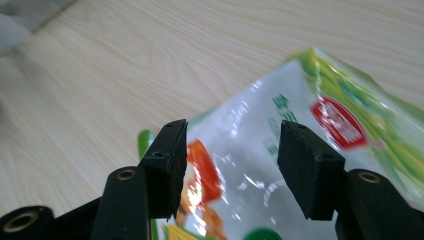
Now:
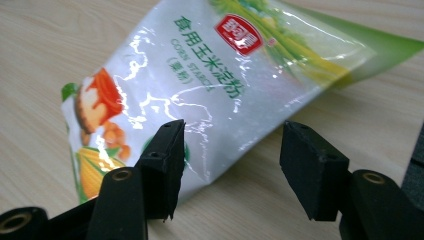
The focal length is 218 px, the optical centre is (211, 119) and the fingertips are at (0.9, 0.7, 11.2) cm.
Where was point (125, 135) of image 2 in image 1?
[223, 225]
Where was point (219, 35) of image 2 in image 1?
[314, 117]
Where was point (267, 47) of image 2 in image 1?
[374, 149]
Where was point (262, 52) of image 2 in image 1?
[367, 153]
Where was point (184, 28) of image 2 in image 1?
[281, 107]
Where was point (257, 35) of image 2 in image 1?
[361, 130]
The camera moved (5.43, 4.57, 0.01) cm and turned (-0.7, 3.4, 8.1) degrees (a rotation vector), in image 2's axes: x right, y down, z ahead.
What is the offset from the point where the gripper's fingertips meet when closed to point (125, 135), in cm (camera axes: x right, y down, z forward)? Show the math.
Same point in image 1: (223, 225)
Lens distortion: small
With the camera's turn undone = (223, 225) rotated by (0.7, -3.4, -8.1) degrees = (225, 220)
Shift in x = 225 - 125 = 100 px
Pixels from centre = 225 - 211 = 14 px
Depth = (focal length * move right - pixels from centre * move ahead) / shift = (218 * 5.43 - 14 * 0.01) / 100 = (1183.74 - 0.14) / 100 = 1183.6 / 100 = 11.8 cm
Right of the camera = (x - centre x) * depth / focal length = (125 - 211) * 11.8 / 218 = -4.7 cm
Down from the camera = (y - centre y) * depth / focal length = (135 - 119) * 11.8 / 218 = 0.9 cm
Offset = (right, down, depth) - fingertips = (-4.7, 0.9, 11.8) - (0.9, 0.7, 11.2) = (-5.6, 0.2, 0.6) cm
Between the fingers? no
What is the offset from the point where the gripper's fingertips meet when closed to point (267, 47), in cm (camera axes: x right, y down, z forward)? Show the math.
Same point in image 1: (374, 149)
Lens distortion: small
With the camera's turn undone = (374, 149) rotated by (0.7, -3.4, -8.1) degrees = (357, 124)
Shift in x = 357 - 267 = 90 px
Pixels from centre = 357 - 211 = 146 px
Depth = (focal length * move right - pixels from centre * move ahead) / shift = (218 * 5.43 - 146 * 0.01) / 90 = (1183.74 - 1.46) / 90 = 1182.28 / 90 = 13.1 cm
Right of the camera = (x - centre x) * depth / focal length = (267 - 211) * 13.1 / 218 = 3.4 cm
Down from the camera = (y - centre y) * depth / focal length = (47 - 119) * 13.1 / 218 = -4.3 cm
Offset = (right, down, depth) - fingertips = (3.4, -4.3, 13.1) - (0.9, 0.7, 11.2) = (2.5, -5.0, 1.9) cm
Between the fingers? no
